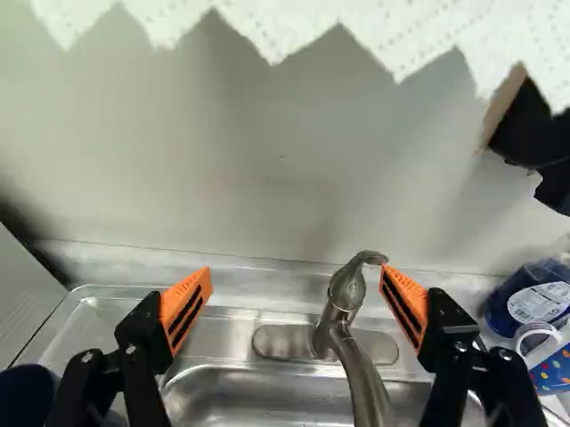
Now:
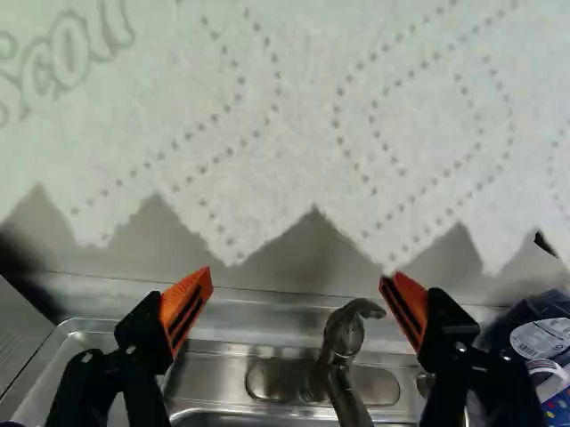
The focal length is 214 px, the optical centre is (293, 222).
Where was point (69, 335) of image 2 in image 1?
[81, 301]
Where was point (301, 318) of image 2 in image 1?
[305, 285]
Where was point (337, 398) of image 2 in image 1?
[340, 346]
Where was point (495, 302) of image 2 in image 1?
[493, 271]
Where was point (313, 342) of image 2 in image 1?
[317, 308]
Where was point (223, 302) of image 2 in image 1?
[230, 270]
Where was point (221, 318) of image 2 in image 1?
[228, 284]
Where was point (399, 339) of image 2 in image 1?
hidden
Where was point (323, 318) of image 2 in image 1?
[327, 283]
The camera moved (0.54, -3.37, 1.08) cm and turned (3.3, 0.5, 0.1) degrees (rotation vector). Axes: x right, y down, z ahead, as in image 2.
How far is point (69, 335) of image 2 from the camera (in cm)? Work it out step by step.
Same point in image 1: (81, 301)
Lens distortion: too large to triangulate
Depth by eye ≈ 38.5 cm
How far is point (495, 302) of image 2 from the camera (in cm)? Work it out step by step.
Same point in image 1: (493, 271)
Lens distortion: small
With the camera's turn undone = (493, 271) rotated by (-3.3, -0.5, -0.1) degrees = (493, 283)
Parallax in y = 283 - 302 = -19 px
Pixels from centre = 283 - 222 = 61 px
Depth = (focal length × move down - pixels from centre × move ahead) / parallax = (214 × (-3.37) - 61 × 1.08) / (-19) = (-721.18 - 65.88) / (-19) = -787.06 / (-19) = 41.4 cm
